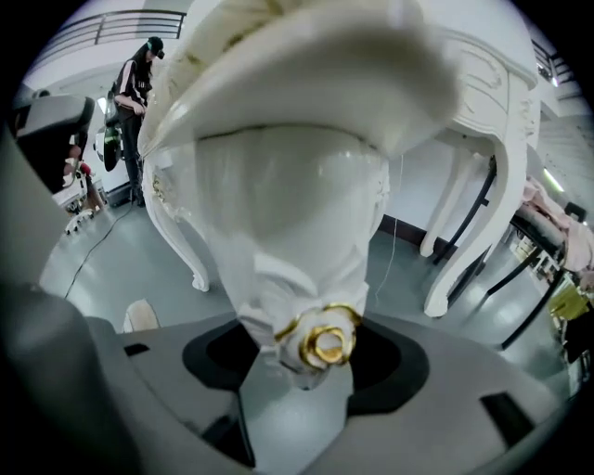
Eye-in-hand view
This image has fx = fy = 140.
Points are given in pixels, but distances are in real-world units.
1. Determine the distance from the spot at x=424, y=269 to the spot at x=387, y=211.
36.3 cm
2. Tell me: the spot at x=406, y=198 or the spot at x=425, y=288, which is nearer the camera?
The spot at x=425, y=288
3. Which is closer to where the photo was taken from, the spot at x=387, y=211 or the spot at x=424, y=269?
The spot at x=424, y=269
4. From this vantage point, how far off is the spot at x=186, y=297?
38.0 cm
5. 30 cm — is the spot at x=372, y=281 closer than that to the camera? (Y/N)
N
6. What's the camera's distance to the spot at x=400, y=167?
56.7 cm
